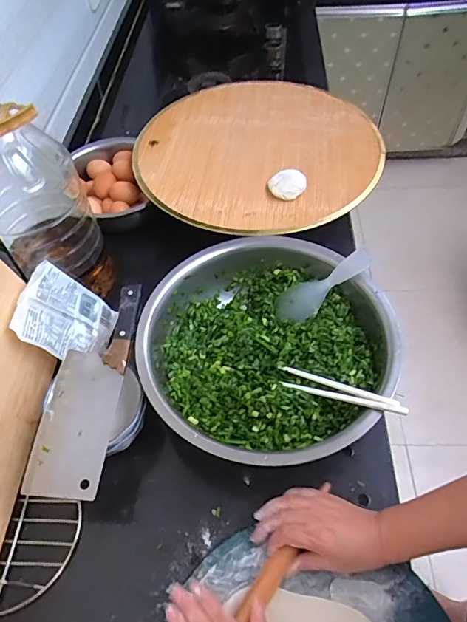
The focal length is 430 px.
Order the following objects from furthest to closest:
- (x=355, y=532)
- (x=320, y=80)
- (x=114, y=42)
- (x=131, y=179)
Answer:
(x=320, y=80), (x=114, y=42), (x=131, y=179), (x=355, y=532)

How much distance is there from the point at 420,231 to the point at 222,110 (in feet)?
3.967

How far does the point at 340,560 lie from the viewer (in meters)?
0.456

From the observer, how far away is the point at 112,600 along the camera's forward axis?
0.496 m

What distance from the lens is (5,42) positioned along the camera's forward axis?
2.440ft

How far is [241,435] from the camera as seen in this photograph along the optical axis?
1.751ft

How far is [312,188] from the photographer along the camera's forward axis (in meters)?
0.710

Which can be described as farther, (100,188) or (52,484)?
(100,188)

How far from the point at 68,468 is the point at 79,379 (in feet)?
0.359

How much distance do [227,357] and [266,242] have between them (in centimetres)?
19.4

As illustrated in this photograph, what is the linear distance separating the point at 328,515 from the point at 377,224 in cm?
148.2

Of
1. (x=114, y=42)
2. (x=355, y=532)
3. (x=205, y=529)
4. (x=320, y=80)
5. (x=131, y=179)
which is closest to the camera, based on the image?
(x=355, y=532)

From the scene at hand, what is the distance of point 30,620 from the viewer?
0.485m

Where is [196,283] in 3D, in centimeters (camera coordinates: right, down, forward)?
(-5.8, -4.4, 67.1)

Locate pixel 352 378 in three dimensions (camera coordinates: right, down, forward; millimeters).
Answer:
(154, 88, 553)

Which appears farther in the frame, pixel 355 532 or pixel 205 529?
pixel 205 529

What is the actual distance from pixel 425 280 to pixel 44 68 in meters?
1.448

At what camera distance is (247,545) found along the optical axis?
1.661 feet

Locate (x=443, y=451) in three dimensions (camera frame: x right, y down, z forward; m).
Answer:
(0.627, 0.420, 1.269)

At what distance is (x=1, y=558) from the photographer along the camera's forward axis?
0.517m

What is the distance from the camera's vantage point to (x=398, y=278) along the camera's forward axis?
1686 millimetres

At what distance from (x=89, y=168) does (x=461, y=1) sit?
4.729 ft

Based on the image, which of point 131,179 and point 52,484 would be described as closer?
point 52,484
